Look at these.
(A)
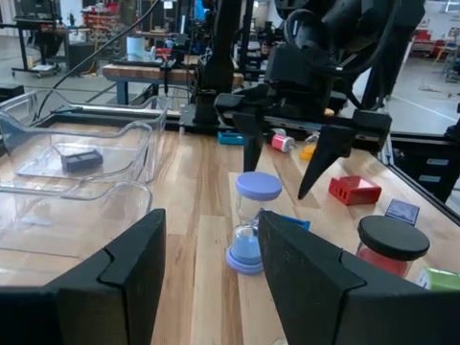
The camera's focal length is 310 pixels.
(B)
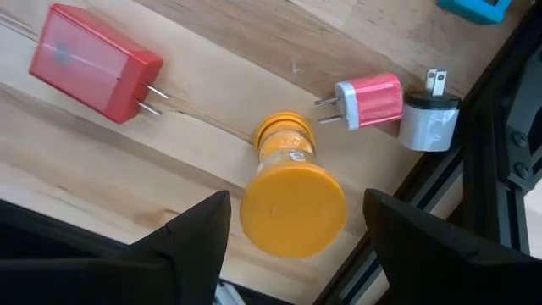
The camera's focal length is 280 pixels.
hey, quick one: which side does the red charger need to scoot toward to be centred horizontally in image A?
Left.

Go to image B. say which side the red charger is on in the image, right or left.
Left.

